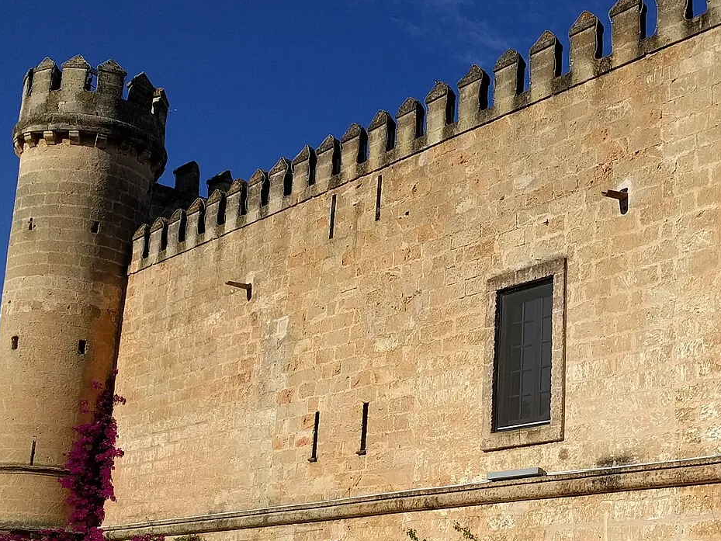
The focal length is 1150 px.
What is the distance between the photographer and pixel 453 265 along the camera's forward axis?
14.6 metres

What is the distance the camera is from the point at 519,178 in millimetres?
14000

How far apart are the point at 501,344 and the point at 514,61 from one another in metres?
3.59

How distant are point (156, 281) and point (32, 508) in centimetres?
429

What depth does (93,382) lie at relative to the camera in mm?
20764

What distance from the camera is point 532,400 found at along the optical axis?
13.1 metres

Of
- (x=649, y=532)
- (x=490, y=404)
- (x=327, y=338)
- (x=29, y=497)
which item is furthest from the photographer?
(x=29, y=497)

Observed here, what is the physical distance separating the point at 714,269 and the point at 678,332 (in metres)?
0.73

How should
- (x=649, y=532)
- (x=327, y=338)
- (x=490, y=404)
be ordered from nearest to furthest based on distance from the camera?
(x=649, y=532)
(x=490, y=404)
(x=327, y=338)

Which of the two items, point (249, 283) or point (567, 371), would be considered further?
point (249, 283)

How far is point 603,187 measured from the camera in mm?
12820

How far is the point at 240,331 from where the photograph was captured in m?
18.4

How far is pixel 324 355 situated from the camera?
1646 cm

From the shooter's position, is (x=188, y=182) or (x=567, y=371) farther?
(x=188, y=182)

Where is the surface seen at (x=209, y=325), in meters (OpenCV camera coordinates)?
(-2.38, 0.91, 19.09)

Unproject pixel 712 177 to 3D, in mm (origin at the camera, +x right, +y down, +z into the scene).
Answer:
(3587, -967, 11504)

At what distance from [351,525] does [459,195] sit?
451 cm

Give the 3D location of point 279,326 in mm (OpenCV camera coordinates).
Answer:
(-1188, 848, 17564)

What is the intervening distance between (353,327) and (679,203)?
566 centimetres

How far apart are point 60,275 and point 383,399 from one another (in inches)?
316

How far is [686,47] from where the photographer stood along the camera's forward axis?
12268mm

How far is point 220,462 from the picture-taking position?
17981 mm

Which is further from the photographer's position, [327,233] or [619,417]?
[327,233]
